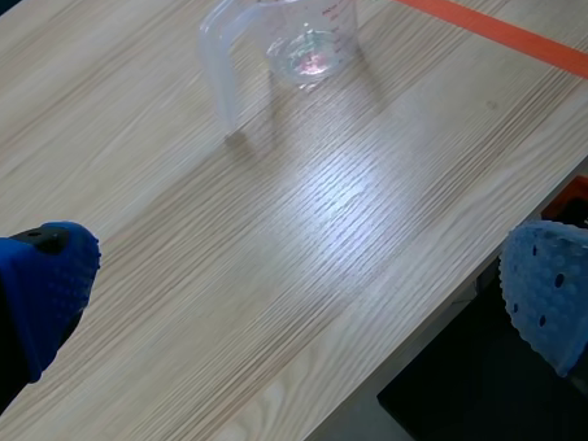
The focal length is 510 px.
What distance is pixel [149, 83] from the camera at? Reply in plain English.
Pixel [149, 83] sits 448 millimetres from the camera.
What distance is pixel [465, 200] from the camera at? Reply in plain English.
Pixel [465, 200] sits 318 millimetres from the camera.
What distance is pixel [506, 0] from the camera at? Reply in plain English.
Pixel [506, 0] sits 399 millimetres from the camera.
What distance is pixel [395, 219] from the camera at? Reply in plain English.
Pixel [395, 219] sits 322 millimetres from the camera.
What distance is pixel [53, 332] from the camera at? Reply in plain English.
Pixel [53, 332] sits 91 millimetres from the camera.
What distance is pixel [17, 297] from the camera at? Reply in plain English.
Pixel [17, 297] sits 81 millimetres from the camera.
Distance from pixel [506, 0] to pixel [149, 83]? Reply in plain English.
The segment joining pixel [149, 83] and pixel [506, 0] has a length of 298 millimetres.
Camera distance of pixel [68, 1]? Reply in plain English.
From the viewpoint of this photo, pixel [68, 1] is 556 millimetres away.
